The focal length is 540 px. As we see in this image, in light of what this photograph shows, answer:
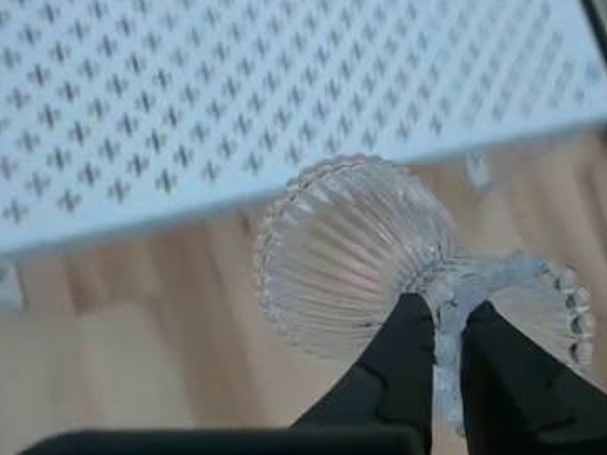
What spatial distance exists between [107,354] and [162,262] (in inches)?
2.23

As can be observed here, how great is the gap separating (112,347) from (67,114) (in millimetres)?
150

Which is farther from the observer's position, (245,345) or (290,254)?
(245,345)

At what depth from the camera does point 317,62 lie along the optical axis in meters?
0.228

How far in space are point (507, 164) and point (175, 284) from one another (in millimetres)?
243

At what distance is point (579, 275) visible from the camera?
371 mm

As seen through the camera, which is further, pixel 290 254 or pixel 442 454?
pixel 442 454

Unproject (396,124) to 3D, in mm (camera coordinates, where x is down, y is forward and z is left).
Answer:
(-44, 227, -40)

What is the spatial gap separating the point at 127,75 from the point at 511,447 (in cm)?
19.5

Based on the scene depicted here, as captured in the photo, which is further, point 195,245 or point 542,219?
point 542,219

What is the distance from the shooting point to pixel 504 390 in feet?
0.210

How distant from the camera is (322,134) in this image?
0.221 metres

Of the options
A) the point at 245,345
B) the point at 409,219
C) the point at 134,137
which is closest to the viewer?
the point at 409,219

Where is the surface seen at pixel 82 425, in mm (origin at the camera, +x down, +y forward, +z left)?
(103, 302, 112)

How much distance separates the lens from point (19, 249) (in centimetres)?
19.6

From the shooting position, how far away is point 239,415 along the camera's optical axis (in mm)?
315

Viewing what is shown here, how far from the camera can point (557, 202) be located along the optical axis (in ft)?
1.258

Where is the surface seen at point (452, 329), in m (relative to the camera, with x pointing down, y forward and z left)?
(0.017, 0.087, -0.025)

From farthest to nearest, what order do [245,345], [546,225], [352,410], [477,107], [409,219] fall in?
[546,225]
[245,345]
[477,107]
[409,219]
[352,410]

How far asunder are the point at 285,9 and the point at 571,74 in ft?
0.457

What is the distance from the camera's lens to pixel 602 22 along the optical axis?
40.6cm

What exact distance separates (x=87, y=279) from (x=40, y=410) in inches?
2.76

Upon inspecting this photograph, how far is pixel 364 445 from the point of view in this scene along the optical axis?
35mm
